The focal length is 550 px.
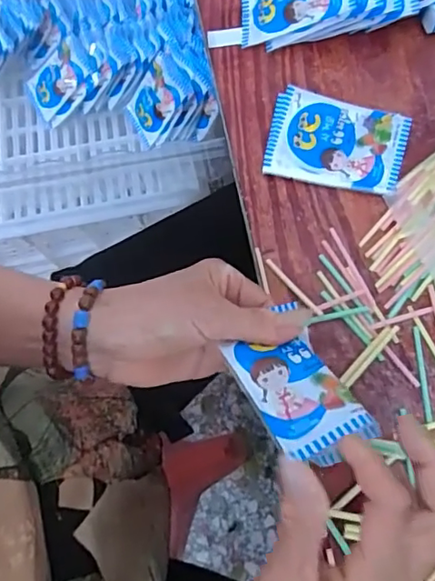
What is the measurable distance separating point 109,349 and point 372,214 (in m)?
0.22

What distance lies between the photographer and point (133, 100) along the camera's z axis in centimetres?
68.1

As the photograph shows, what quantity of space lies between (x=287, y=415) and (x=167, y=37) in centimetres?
50.8

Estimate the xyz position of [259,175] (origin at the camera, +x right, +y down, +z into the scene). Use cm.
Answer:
(3.3, -9.1, 42.5)

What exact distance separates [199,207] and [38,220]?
203 millimetres

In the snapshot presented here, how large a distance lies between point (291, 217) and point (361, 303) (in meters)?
0.09

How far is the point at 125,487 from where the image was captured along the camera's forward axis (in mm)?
432

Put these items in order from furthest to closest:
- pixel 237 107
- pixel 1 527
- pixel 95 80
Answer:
pixel 95 80 → pixel 237 107 → pixel 1 527

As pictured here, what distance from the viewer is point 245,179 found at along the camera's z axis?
42.5 centimetres

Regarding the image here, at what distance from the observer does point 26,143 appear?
72.2 cm

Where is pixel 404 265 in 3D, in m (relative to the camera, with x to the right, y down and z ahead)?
(0.135, -0.018, 0.390)

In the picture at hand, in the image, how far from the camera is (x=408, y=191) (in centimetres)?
39.9

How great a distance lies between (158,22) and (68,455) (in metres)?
0.50

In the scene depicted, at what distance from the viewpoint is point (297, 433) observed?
0.28 m

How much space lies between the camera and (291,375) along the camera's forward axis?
0.985ft

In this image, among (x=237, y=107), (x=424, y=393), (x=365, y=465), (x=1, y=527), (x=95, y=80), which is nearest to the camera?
(x=365, y=465)

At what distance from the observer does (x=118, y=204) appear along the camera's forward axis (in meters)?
0.67

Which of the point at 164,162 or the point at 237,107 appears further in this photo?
the point at 164,162

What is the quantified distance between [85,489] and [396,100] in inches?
14.90

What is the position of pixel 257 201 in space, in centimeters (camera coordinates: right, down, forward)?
(3.1, -7.0, 42.2)

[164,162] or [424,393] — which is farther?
[164,162]

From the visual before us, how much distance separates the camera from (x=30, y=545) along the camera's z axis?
30.9cm

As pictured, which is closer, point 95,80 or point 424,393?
point 424,393
